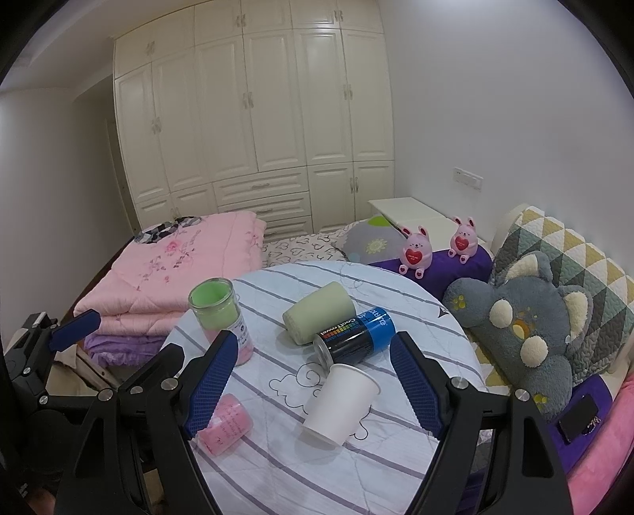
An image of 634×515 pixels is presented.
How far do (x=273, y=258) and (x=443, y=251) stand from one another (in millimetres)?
1002

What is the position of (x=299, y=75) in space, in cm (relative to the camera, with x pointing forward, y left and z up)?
(144.0, 10.4, 153.1)

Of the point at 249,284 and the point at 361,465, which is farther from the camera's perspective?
the point at 249,284

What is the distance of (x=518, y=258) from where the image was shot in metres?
0.661

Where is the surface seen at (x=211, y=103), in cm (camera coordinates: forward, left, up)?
(143.4, 78.6, 130.5)

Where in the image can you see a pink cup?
[224, 425]

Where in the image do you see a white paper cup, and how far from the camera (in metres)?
[341,404], 0.237 metres

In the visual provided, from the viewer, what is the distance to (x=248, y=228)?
136.2 cm

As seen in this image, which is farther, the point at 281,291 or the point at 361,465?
the point at 281,291

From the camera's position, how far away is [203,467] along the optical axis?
0.678ft

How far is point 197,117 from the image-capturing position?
1469mm

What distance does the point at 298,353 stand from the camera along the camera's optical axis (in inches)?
14.61

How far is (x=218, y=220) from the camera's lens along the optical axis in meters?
1.422

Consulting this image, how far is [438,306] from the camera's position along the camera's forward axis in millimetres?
425

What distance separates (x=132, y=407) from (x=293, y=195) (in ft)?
6.650

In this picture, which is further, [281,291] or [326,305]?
[281,291]

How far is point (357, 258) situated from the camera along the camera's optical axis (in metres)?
1.273

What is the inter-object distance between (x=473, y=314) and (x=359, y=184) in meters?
1.620

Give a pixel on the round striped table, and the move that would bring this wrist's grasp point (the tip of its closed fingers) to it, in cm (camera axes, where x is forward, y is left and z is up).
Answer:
[317, 467], offset (8.5, -0.4, -18.8)

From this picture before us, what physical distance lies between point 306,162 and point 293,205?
0.385 meters

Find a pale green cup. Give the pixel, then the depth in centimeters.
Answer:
[319, 317], 36.8 centimeters
